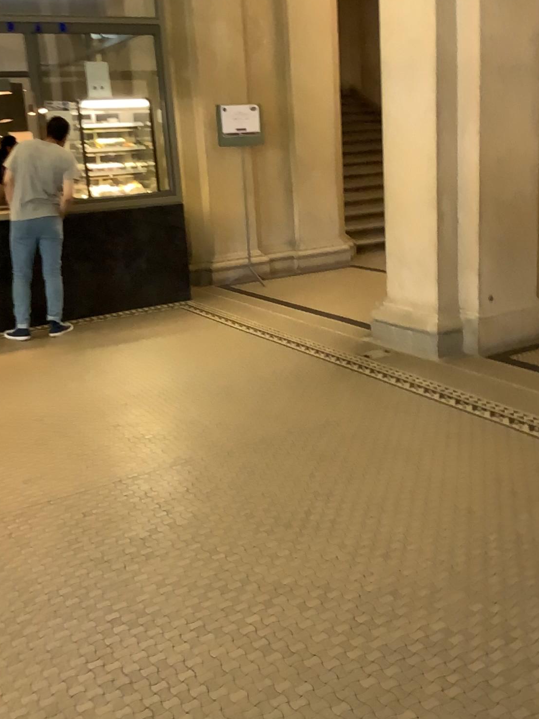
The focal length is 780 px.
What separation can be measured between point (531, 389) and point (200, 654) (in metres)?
2.63

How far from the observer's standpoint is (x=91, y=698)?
214 centimetres

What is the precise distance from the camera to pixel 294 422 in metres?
4.04

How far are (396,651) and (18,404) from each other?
10.1 feet

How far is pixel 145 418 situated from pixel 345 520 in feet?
5.26

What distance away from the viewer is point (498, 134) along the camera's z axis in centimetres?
467

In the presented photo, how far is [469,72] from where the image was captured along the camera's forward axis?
15.2 ft

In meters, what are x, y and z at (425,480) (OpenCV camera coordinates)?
(0.65, 0.50, 3.27)

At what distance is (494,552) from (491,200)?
272 centimetres

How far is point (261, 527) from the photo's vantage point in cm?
297

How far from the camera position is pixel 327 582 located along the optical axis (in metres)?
2.58

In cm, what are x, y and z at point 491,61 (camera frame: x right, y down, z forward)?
(133, -178, 456)

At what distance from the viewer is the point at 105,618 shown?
2.47m

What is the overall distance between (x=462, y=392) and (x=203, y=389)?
150cm

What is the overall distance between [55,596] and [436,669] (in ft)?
4.11

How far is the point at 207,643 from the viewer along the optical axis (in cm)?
232

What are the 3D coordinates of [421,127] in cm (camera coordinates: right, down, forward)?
(96, -145, 481)

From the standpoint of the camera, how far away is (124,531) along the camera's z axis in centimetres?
301
